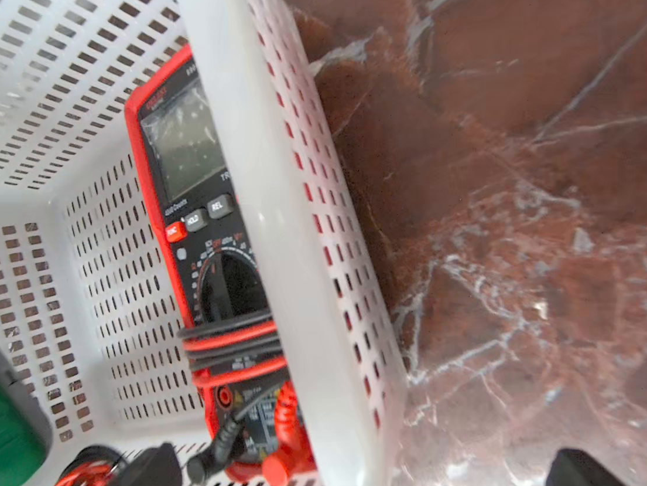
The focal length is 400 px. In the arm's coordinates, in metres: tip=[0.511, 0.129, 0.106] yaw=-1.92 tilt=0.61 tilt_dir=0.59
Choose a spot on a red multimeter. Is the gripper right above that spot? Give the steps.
Red multimeter: pixel (201, 225)
Going straight down, the gripper lands at: (362, 464)
Offset right in the picture ≈ -0.096 m
Offset up in the picture ≈ 0.047 m
Picture right, in the arm's axes = (cos(yaw), sin(yaw)) = (cos(-1.92), sin(-1.92)) = (-0.342, -0.940)
Picture up, in the arm's axes = (-sin(yaw), cos(yaw)) = (0.940, -0.342)
Move = offset right * picture right + offset up * picture up = -0.096 * (-0.342, -0.940) + 0.047 * (0.940, -0.342) = (0.077, 0.074) m
New position = tip + move = (0.511, 0.129) + (0.077, 0.074) = (0.588, 0.203) m
Distance to move = sqrt(0.077^2 + 0.074^2) = 0.107 m
Lined up (within 0.02 m)? 0.107 >= 0.02, so no
